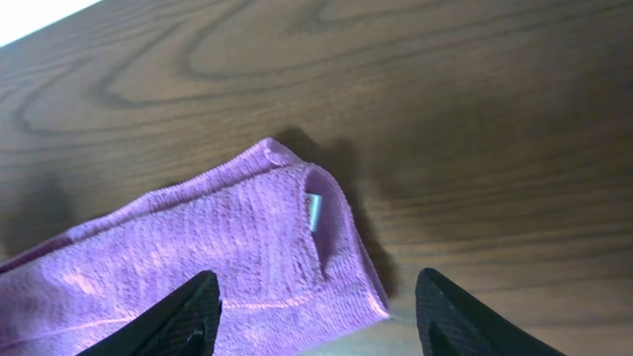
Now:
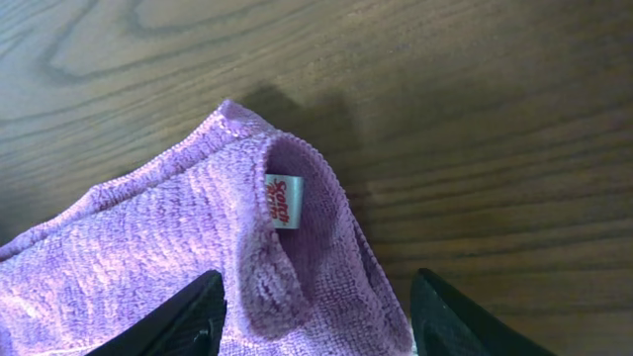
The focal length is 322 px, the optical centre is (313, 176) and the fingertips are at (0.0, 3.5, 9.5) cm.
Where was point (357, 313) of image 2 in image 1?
[356, 287]
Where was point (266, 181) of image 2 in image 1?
[304, 196]
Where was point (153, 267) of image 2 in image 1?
[201, 255]
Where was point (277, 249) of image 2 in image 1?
[310, 239]
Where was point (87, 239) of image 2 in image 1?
[150, 231]
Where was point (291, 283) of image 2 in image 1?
[314, 263]
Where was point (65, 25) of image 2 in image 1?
[123, 59]
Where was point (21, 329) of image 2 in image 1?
[75, 303]
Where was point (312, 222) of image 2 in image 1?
[325, 227]
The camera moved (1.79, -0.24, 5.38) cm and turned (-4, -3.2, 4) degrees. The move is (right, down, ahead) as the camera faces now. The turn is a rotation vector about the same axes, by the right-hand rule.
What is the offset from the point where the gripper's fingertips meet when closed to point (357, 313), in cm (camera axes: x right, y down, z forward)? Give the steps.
Same point in image 1: (356, 287)
Lens distortion: small
Without the rotation = (356, 287) rotated by (4, 3.2, -4) degrees = (380, 260)
Parallax in y = 260 − 313 = -53 px
Pixels from centre = 260 − 176 = 84 px
Depth = (focal length × move down − pixels from centre × move ahead) ÷ parallax = (322 × (-0.24) − 84 × 5.38) ÷ (-53) = (-77.28 − 451.92) ÷ (-53) = -529.2 ÷ (-53) = 10.0 cm
Right of the camera = (x − centre x) × depth ÷ focal length = (357 − 313) × 10.0 ÷ 322 = 1.4 cm
Down from the camera = (y − centre y) × depth ÷ focal length = (313 − 176) × 10.0 ÷ 322 = 4.3 cm
From the fingertips = (right, down, depth) − fingertips = (1.4, 4.3, 10.0) − (0.0, 3.5, 9.5) = (1.4, 0.8, 0.5) cm
Is that point where the fingertips would close? yes
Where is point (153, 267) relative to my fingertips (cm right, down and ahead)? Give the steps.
Same point in image 1: (201, 255)
Lens distortion: small
Without the rotation = (201, 255) rotated by (4, 3.2, -4) degrees = (227, 237)
Parallax in x = 227 − 153 = 74 px
Pixels from centre = 227 − 313 = -86 px
Depth = (focal length × move right − pixels from centre × move ahead) ÷ parallax = (322 × 1.79 − (-86) × 5.38) ÷ 74 = (576.38 − (-462.68)) ÷ 74 = 1039.06 ÷ 74 = 14.0 cm
Right of the camera = (x − centre x) × depth ÷ focal length = (153 − 313) × 14.0 ÷ 322 = -7.0 cm
Down from the camera = (y − centre y) × depth ÷ focal length = (267 − 176) × 14.0 ÷ 322 = 4.0 cm
From the fingertips = (right, down, depth) − fingertips = (-7.0, 4.0, 14.0) − (0.0, 3.5, 9.5) = (-7.0, 0.5, 4.5) cm
Is that point where the fingertips would close? no
